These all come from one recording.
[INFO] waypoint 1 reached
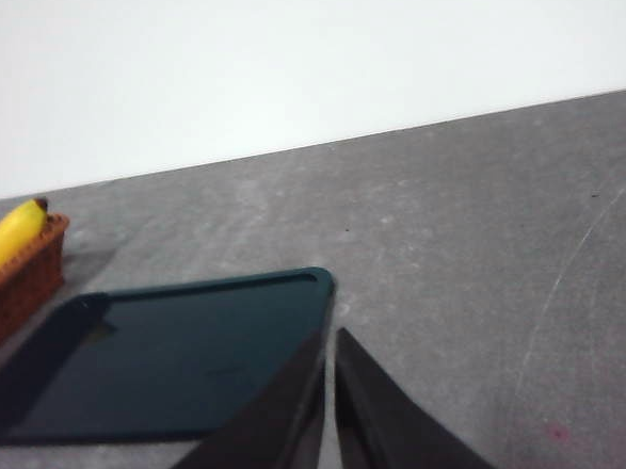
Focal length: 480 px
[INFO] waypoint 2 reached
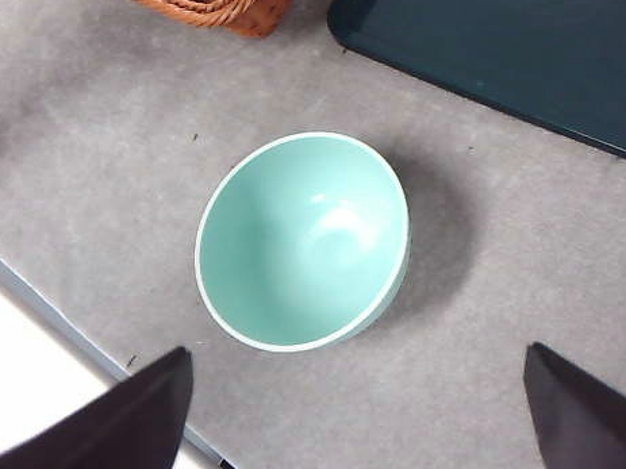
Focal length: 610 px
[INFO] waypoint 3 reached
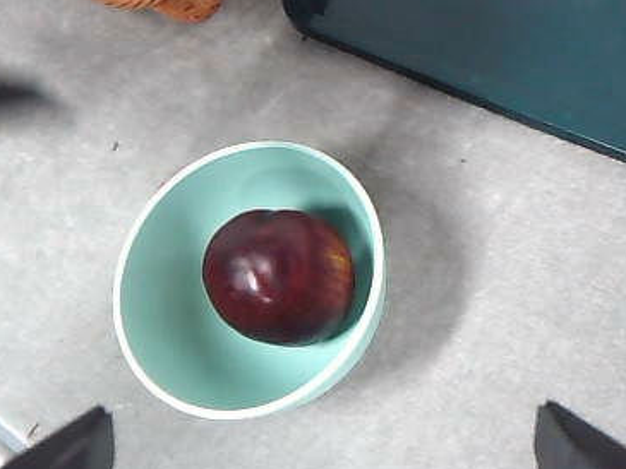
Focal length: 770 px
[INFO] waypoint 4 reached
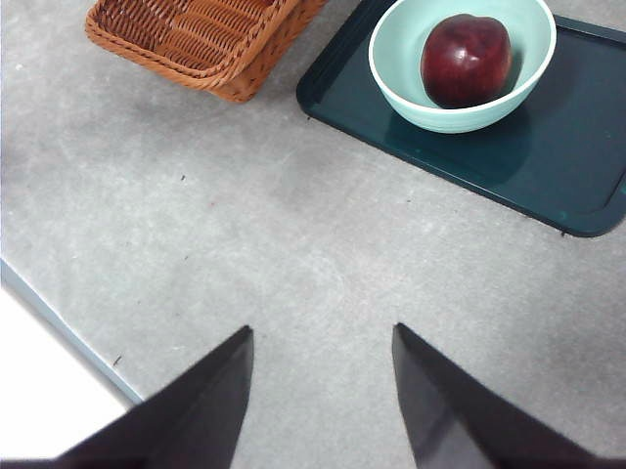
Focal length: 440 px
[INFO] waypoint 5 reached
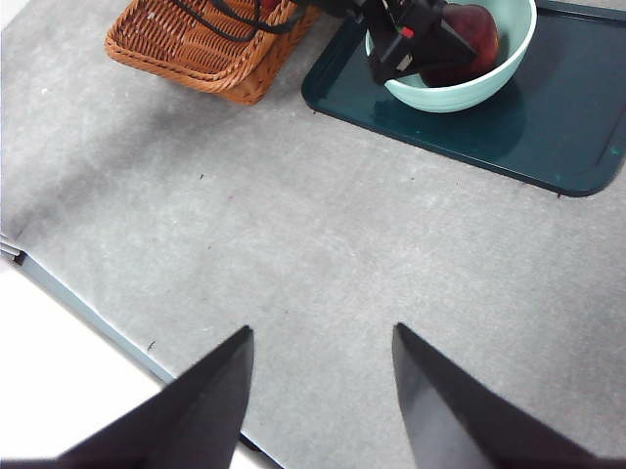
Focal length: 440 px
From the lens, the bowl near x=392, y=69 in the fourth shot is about 0.335 metres away.
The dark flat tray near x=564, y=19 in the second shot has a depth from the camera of 0.351 metres.
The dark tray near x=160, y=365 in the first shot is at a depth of 0.358 metres.
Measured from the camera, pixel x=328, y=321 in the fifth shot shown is 0.321 metres away.
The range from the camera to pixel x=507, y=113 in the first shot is 0.653 metres.
